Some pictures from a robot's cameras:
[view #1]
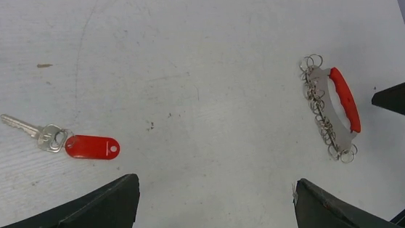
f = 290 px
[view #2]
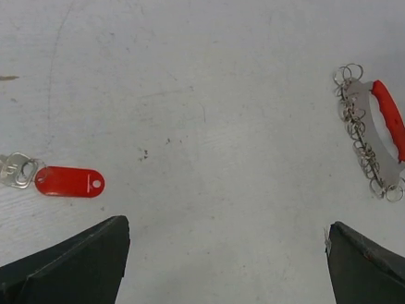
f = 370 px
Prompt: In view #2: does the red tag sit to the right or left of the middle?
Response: left

